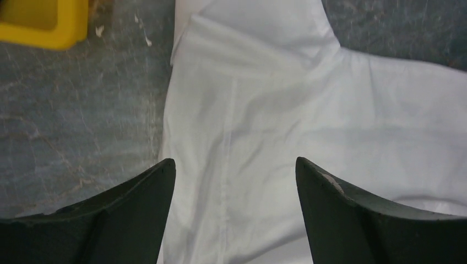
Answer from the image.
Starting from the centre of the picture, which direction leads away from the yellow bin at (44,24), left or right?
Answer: right
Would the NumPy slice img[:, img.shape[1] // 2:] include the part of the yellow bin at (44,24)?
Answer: no
